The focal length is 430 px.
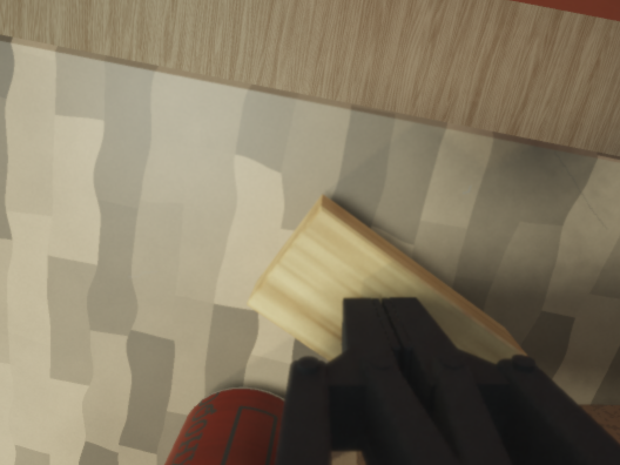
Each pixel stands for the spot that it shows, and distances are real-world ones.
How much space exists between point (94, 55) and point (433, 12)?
976 millimetres

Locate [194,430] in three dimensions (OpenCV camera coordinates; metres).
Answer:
(-0.040, 0.068, 0.145)

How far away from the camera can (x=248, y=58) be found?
39.02 inches

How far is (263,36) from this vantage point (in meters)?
0.978

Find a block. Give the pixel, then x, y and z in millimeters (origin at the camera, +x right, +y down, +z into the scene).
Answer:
[361,270], at (15, 12, 130)

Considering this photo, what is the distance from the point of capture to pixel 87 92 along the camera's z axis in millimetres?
141

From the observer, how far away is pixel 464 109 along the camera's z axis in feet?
3.278

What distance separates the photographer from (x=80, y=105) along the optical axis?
142mm

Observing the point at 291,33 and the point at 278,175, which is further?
the point at 291,33

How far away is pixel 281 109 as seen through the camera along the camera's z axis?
0.139 metres

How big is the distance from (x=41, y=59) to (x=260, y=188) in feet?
0.269

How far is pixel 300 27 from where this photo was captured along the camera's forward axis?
969 millimetres

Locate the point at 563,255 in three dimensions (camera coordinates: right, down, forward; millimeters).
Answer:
(86, 8, 147)

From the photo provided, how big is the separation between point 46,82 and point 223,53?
0.932 m

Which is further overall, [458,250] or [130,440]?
[130,440]

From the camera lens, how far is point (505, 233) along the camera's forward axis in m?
0.146

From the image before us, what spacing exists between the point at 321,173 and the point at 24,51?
0.104m
